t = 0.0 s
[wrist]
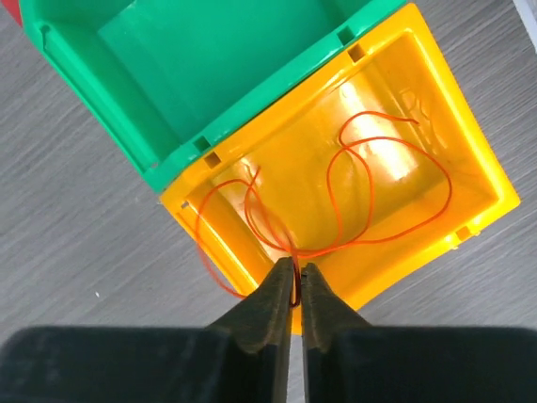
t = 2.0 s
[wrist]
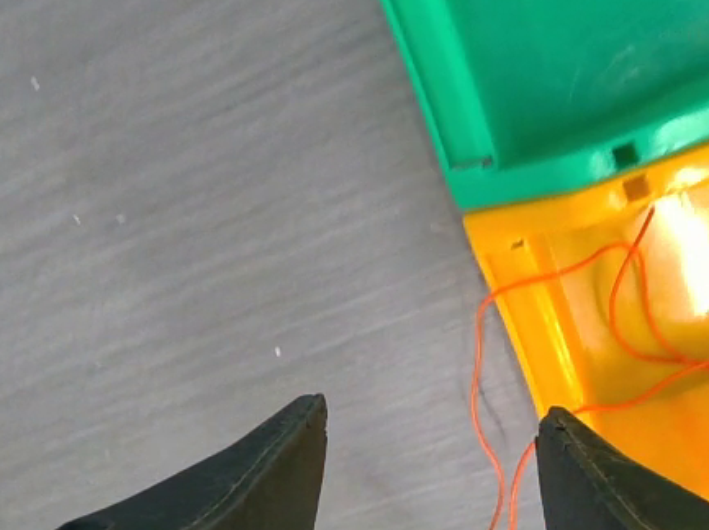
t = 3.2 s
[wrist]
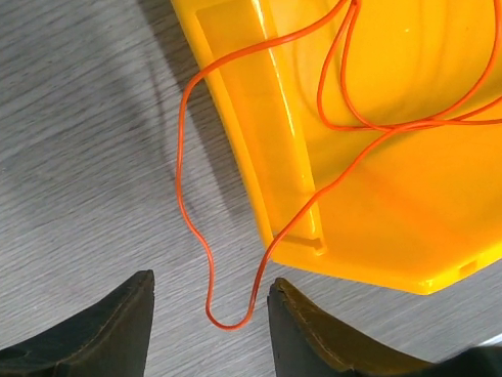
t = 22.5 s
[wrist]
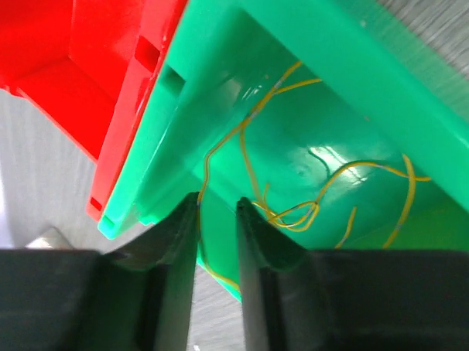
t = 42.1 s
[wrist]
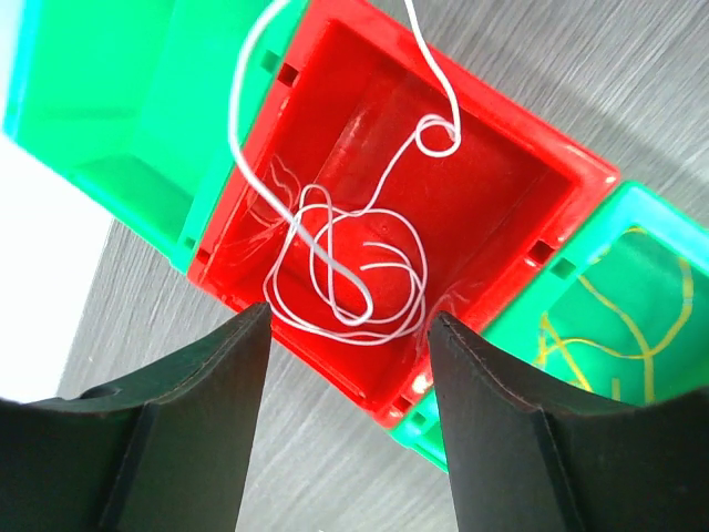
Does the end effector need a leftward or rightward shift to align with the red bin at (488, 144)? Right
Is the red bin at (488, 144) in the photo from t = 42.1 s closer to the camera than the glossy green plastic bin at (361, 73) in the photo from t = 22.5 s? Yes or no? No
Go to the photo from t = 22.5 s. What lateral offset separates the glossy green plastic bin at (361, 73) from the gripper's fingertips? Right by 3.0 cm
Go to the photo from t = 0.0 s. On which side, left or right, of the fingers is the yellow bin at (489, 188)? Right
